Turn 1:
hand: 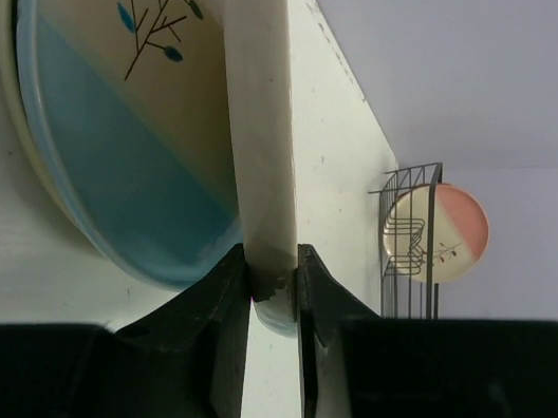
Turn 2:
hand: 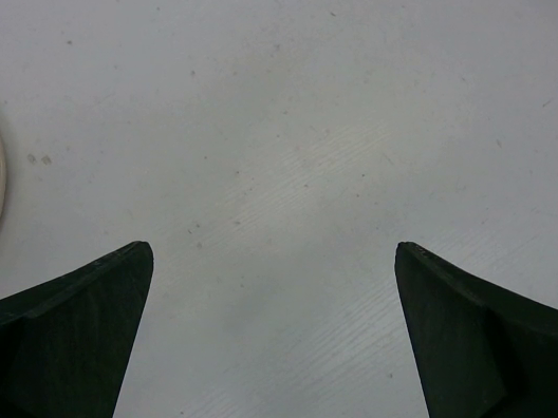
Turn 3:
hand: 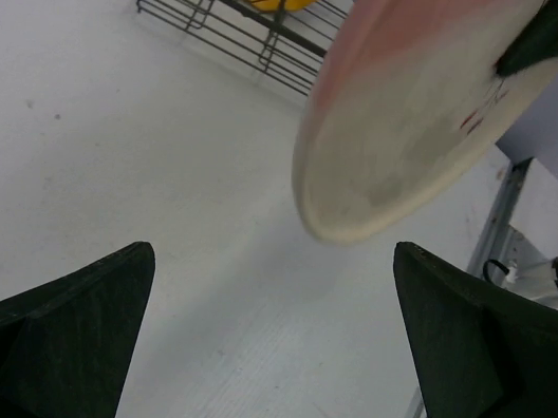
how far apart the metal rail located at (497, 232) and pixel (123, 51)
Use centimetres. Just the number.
59.3
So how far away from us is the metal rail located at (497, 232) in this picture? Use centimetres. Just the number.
64.3
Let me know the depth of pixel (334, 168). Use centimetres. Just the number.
17.5
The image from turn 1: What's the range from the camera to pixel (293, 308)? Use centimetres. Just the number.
13.2
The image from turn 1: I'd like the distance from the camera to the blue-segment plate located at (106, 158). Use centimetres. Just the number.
16.7
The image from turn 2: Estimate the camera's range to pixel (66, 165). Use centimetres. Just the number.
32.0
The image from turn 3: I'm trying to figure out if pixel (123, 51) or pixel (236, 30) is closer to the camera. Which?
pixel (123, 51)
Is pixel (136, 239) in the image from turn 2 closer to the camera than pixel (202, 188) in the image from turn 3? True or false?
True
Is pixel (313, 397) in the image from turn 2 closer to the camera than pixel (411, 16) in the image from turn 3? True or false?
False
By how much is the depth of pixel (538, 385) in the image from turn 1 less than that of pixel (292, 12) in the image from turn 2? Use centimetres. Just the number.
32.1
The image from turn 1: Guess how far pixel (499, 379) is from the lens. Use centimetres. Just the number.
3.1
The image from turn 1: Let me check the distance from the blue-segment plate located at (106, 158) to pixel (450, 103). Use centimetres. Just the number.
64.7
